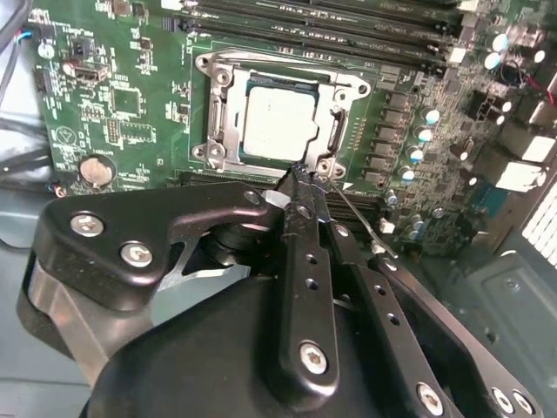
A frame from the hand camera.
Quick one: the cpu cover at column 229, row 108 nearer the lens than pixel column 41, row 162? yes
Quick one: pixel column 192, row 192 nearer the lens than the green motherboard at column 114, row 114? yes
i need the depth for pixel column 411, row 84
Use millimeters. The camera is 204 mm from pixel column 411, row 84.
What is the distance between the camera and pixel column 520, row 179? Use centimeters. Approximately 20.7 cm.
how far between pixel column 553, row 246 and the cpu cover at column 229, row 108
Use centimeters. approx 20.3 cm
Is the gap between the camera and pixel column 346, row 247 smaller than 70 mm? no
